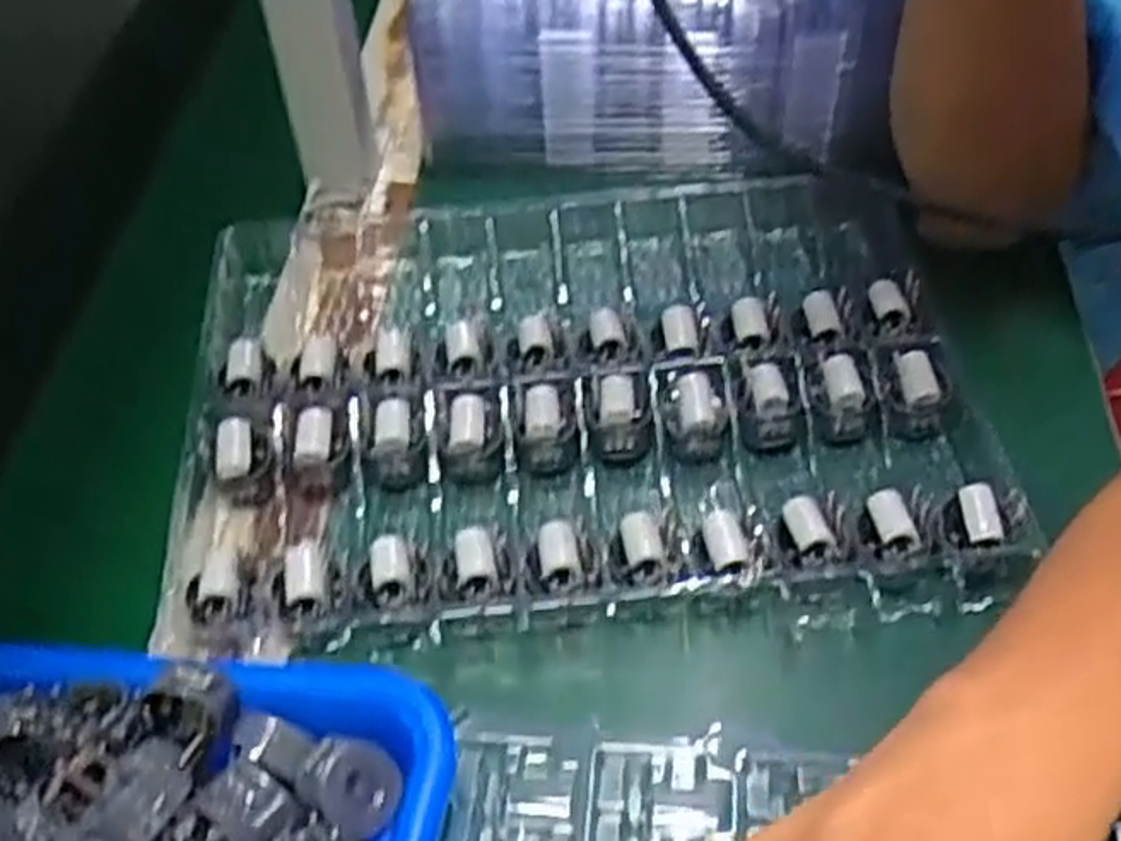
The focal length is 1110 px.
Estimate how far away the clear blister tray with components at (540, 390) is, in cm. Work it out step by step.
Opposite edges: (154, 618), (1042, 534)
Real size ≈ 34.5 cm
Size in pixels = sqrt((1042 - 154)^2 + (618 - 534)^2) = 892 px
Distance from the camera = focal length * real size / size in pixels = 1110 * 34.5 / 892 = 42.9 cm
